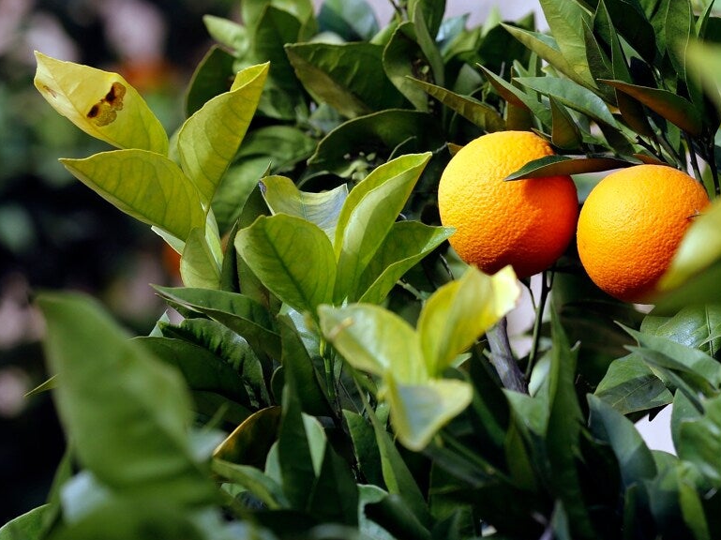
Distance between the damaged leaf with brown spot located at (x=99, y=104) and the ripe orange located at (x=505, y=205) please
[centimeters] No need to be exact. 21 centimeters.
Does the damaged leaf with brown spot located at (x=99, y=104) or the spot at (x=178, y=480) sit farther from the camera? The damaged leaf with brown spot located at (x=99, y=104).
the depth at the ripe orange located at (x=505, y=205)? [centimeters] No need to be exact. 85 centimeters.
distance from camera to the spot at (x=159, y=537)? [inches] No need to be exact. 24 inches.
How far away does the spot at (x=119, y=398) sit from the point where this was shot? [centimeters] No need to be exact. 61 centimeters.
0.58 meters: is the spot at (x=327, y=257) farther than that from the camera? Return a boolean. True
